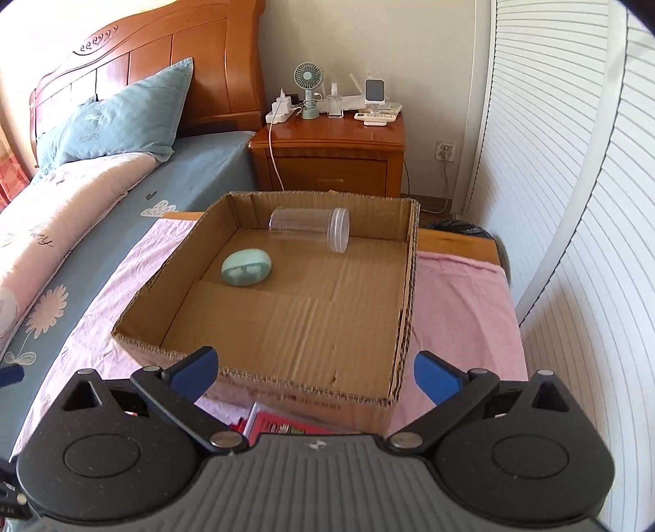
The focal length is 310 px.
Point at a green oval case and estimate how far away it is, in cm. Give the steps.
Pixel: (247, 267)
Opposite edges: (220, 271), (271, 264)
Size in the image = √((271 − 220)² + (271 − 264)²) = 51 px
Actual size ≈ 6.0 cm
Depth = focal length × actual size / size in the image = 310 × 6.0 / 51 = 36.5 cm
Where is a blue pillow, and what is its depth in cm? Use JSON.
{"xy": [123, 119], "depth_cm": 81.4}
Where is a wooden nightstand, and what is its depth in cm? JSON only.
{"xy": [328, 152], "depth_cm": 84.7}
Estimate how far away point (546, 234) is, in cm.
53.7
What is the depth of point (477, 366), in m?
0.263
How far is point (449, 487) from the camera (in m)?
0.040
